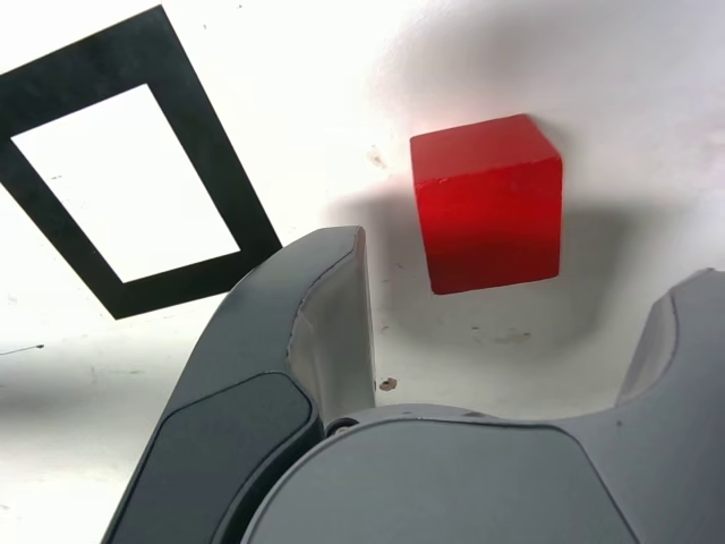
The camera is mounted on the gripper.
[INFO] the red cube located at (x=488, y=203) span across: 3.9 cm
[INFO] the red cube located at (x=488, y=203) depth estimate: 12.3 cm
